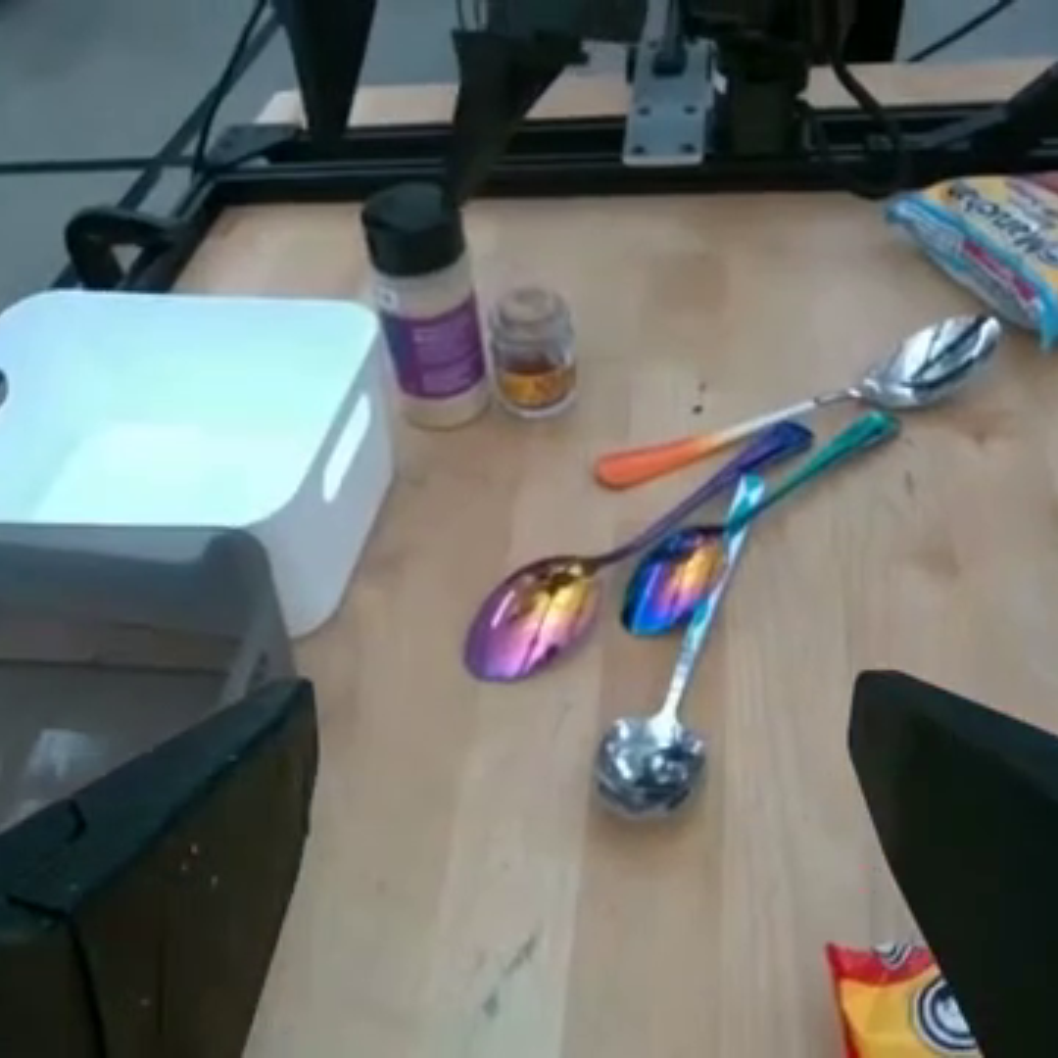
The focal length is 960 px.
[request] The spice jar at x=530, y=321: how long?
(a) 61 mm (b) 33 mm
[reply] a
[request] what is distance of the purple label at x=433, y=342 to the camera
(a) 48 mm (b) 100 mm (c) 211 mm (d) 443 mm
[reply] d
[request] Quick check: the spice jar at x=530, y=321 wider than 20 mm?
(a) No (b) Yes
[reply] b
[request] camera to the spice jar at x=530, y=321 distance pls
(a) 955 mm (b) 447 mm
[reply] b
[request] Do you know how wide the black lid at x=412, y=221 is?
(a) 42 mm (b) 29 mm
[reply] a
